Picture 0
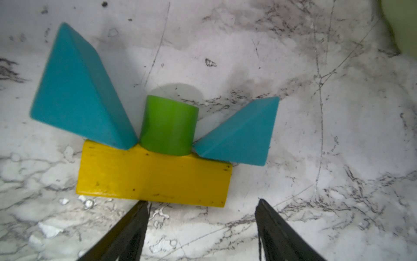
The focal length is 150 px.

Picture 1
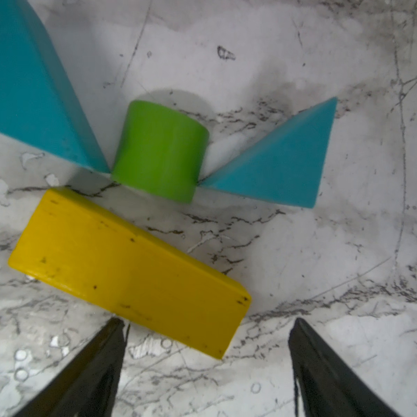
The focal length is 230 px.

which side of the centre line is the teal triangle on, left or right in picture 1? left
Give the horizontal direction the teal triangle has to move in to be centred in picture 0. right
